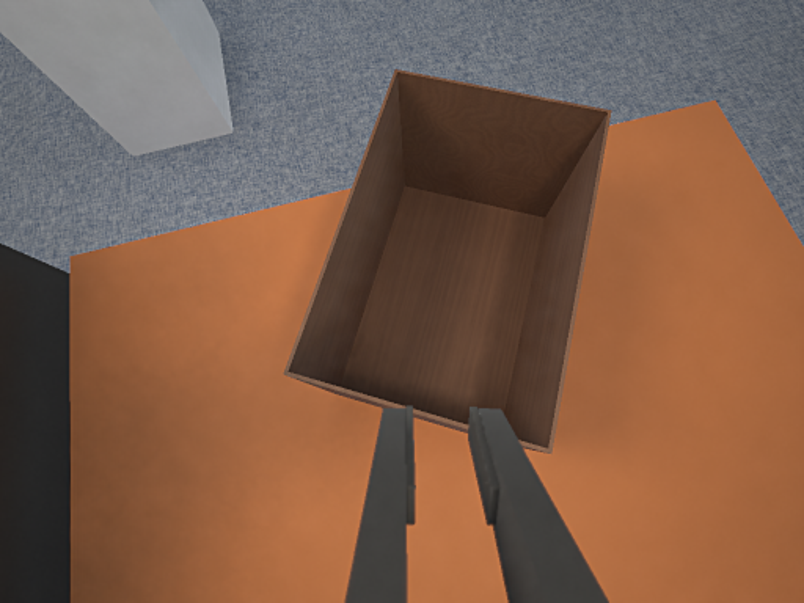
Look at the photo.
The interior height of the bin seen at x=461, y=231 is 0.183 m.
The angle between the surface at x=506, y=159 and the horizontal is 90°.
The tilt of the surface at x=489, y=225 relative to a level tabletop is 0°.
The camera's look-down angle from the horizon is 73°.
